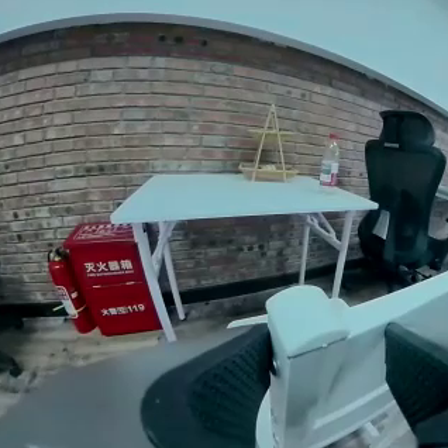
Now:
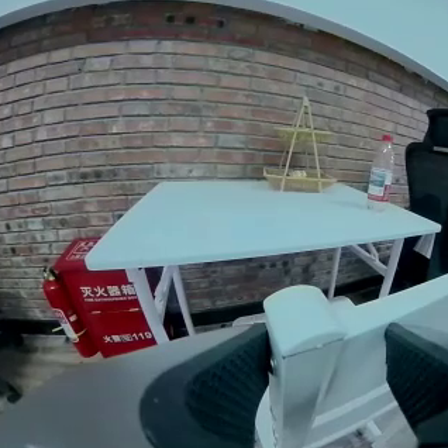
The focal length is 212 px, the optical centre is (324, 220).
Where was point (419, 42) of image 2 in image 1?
[376, 53]
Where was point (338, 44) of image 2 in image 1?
[305, 57]
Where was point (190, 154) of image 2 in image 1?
[180, 152]
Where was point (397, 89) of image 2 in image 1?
[359, 94]
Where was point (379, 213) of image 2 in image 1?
[330, 196]
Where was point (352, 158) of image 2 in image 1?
[318, 155]
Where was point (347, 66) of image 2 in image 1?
[312, 76]
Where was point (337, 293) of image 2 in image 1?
[308, 276]
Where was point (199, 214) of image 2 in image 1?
[188, 194]
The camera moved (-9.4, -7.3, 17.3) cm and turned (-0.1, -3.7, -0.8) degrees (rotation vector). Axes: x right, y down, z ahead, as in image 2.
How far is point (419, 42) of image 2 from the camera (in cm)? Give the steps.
Same point in image 1: (376, 53)
Lens distortion: too large to triangulate
Depth ≈ 85.5 cm
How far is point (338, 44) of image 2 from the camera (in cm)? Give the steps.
Same point in image 1: (305, 57)
Lens distortion: too large to triangulate
Depth ≈ 81.4 cm
